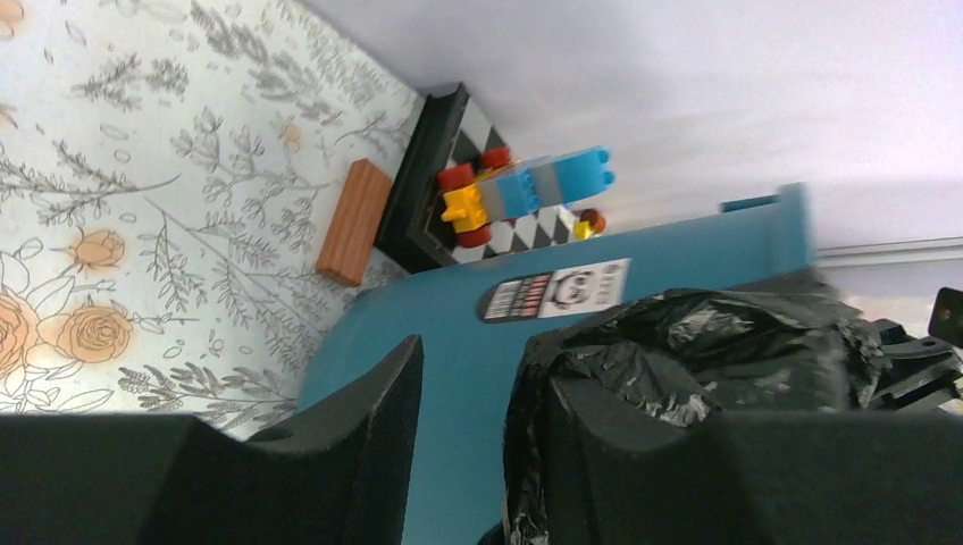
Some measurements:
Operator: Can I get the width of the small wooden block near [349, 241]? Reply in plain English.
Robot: The real width of the small wooden block near [349, 241] is roughly 1.2 inches.
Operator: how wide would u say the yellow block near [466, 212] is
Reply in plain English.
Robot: The width of the yellow block near [466, 212] is 1.2 inches.
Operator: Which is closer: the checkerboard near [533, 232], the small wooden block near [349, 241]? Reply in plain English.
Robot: Out of the checkerboard near [533, 232] and the small wooden block near [349, 241], closest to the camera is the small wooden block.
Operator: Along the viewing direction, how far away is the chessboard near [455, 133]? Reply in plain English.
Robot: The chessboard near [455, 133] sits 15.8 inches from the camera.
